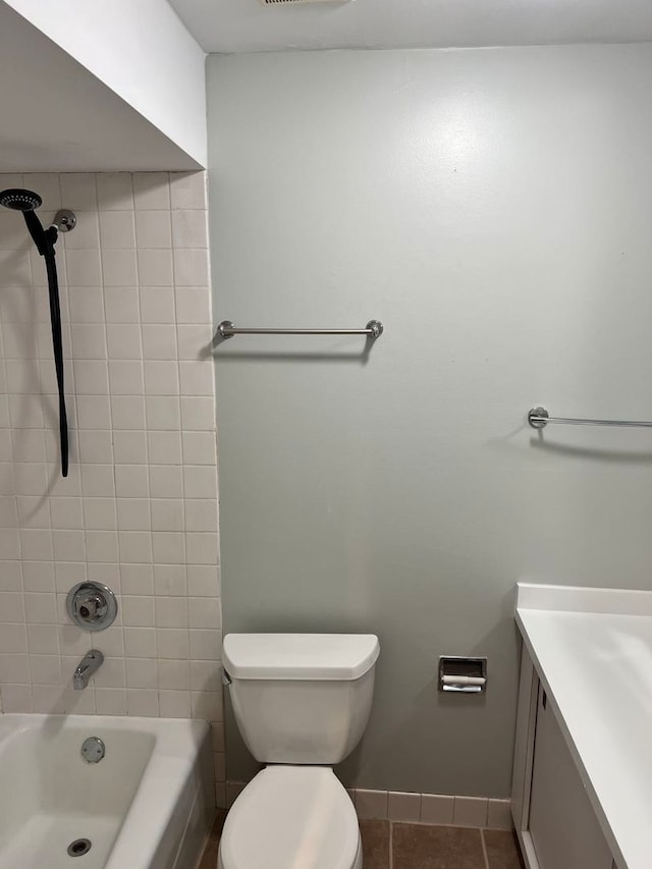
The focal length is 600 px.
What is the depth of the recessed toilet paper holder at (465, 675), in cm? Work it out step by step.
Endpoints: (437, 675), (486, 675)
Physical span ≈ 15.0 cm
Span in the image = 486 - 437 = 49 px
Distance = focal length × physical span / span in the image = 600 × 15.0 / 49 = 183.7 cm
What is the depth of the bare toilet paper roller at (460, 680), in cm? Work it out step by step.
Endpoints: (441, 680), (485, 682)
Physical span ≈ 13.6 cm
Span in the image = √((485 - 441)² + (682 - 680)²) = 44 px
Distance = focal length × physical span / span in the image = 600 × 13.6 / 44 = 185.5 cm
